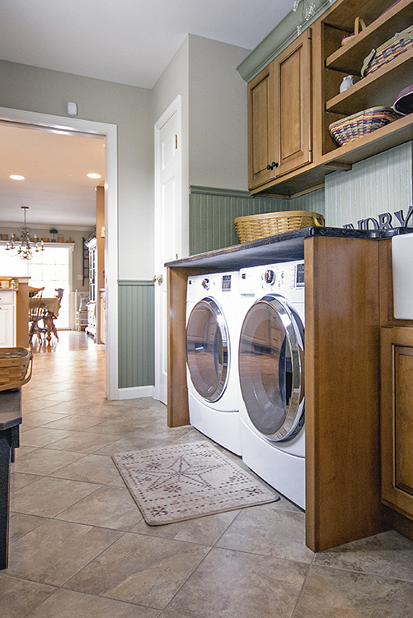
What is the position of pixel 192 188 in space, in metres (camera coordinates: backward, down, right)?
(-3.02, -0.77, -0.08)

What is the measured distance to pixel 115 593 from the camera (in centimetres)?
129

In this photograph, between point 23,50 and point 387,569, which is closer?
point 387,569

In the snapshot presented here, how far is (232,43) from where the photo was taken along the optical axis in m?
3.10

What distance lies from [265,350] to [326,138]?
1.22 metres

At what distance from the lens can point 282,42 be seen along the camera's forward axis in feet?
8.99

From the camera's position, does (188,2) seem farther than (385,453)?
Yes

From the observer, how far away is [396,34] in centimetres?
195

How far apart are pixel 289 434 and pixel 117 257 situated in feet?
7.85

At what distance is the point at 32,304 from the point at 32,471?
6278 millimetres

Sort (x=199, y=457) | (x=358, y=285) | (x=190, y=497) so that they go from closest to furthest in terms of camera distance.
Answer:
(x=358, y=285) < (x=190, y=497) < (x=199, y=457)

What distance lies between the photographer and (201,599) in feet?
4.08

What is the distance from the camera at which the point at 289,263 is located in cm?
168

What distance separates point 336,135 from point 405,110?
0.39 m

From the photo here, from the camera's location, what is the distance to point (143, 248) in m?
3.80

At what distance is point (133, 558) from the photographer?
1.45m

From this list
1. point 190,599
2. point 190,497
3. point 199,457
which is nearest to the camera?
point 190,599

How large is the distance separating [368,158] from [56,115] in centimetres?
235

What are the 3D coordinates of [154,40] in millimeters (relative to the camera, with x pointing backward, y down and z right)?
(-3097, -1752, -333)

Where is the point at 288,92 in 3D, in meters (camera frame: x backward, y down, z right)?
(-2.67, -1.24, 0.47)

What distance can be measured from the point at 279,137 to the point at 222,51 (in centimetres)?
83

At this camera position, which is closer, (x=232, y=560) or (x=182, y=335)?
(x=232, y=560)

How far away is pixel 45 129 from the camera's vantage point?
3572 mm
